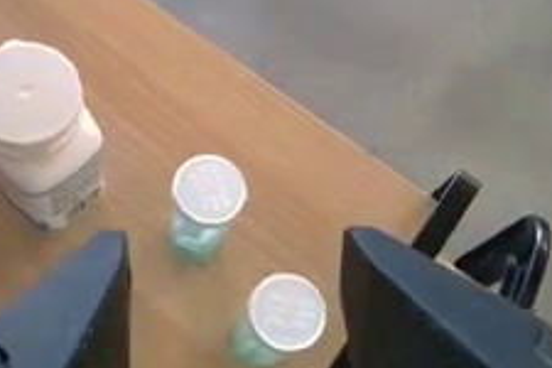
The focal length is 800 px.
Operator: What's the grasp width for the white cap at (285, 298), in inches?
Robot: 1.0 inches
